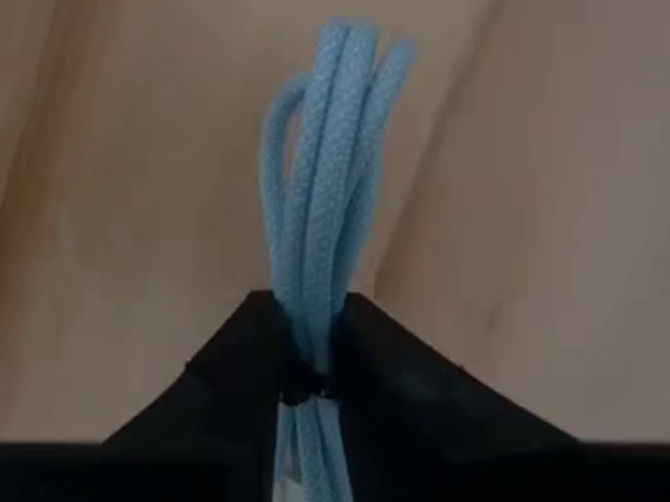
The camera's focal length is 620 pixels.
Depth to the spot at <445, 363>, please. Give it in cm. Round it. about 8 cm
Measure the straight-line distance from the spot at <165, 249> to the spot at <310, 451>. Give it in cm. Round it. about 6 cm
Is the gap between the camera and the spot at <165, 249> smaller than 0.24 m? yes
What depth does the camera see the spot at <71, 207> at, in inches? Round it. about 5 in
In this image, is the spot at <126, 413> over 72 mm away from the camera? yes
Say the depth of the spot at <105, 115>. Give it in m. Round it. about 0.12 m
